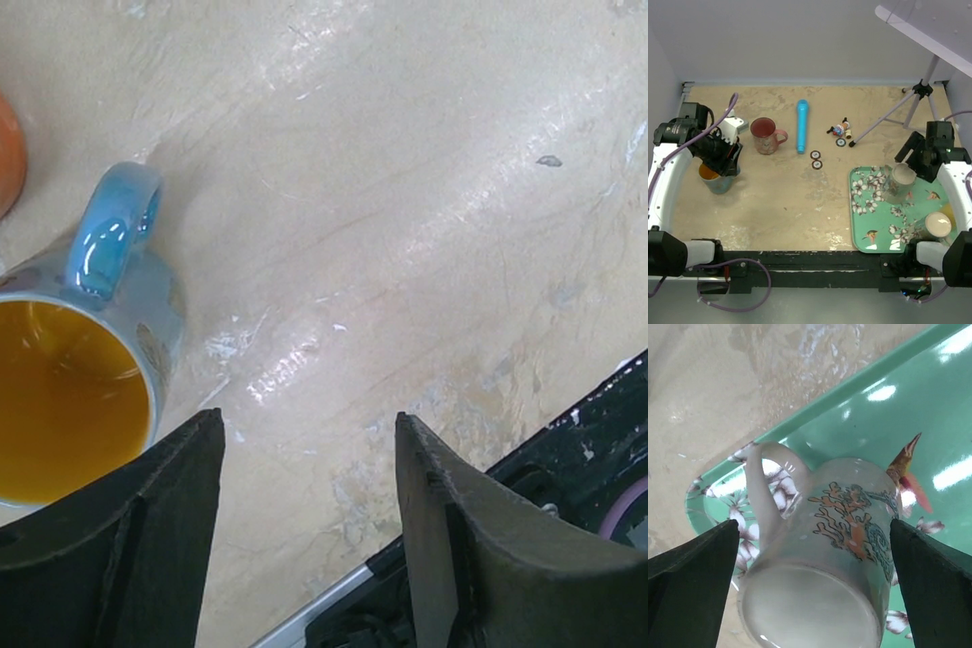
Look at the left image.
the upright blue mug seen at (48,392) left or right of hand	left
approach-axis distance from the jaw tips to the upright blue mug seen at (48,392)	3.1 in
